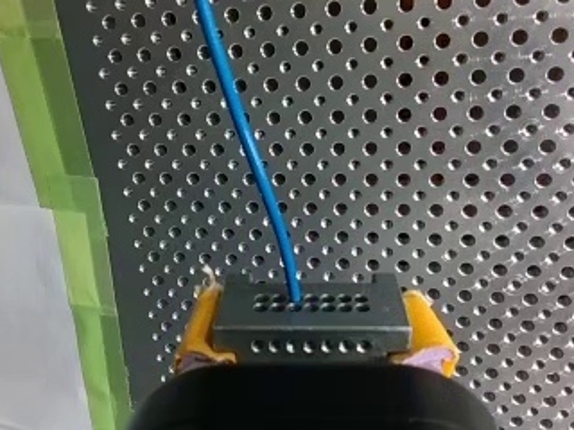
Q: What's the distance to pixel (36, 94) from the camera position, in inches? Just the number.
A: 14.7
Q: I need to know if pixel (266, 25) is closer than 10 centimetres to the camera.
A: no
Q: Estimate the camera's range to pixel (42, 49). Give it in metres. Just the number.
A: 0.359
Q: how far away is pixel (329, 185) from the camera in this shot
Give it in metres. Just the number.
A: 0.348
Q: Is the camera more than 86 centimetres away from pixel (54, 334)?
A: no
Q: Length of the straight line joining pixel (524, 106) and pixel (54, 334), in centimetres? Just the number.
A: 39.7
